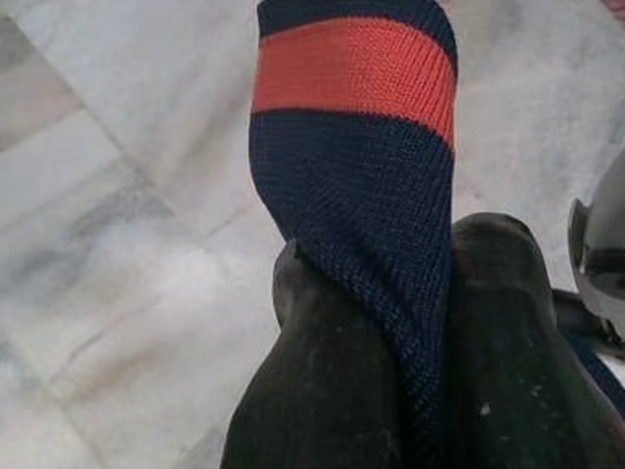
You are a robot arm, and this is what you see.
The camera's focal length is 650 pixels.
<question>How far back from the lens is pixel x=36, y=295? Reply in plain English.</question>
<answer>The z-distance from the camera to pixel x=36, y=295 is 35.2 inches.</answer>
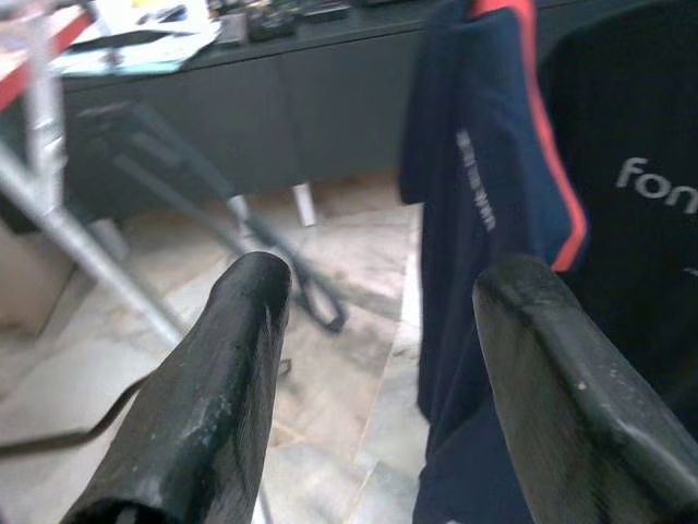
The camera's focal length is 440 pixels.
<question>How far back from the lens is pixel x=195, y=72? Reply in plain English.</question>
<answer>The z-distance from the camera to pixel x=195, y=72 is 34.5 inches.</answer>
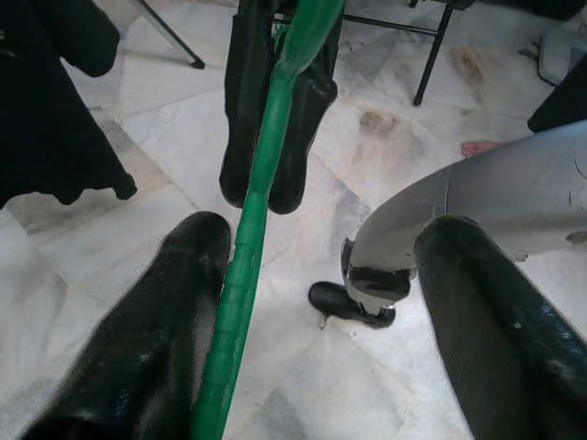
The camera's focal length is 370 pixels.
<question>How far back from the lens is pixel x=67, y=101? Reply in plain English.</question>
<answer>The z-distance from the camera to pixel x=67, y=101 is 20.5 inches.</answer>
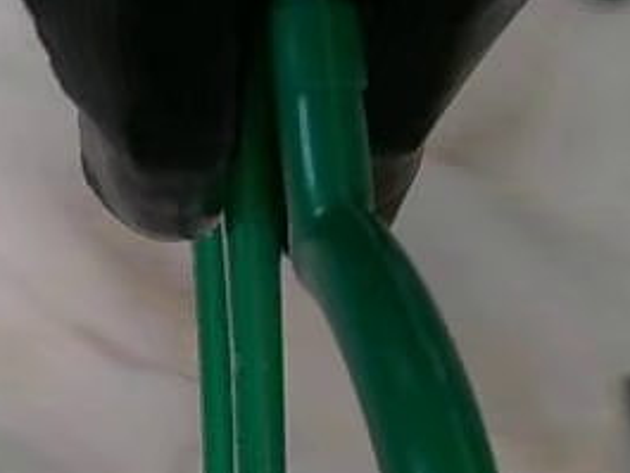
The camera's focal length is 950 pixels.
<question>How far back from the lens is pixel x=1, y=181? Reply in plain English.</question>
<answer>The z-distance from the camera to pixel x=1, y=181 is 23.4 inches.</answer>
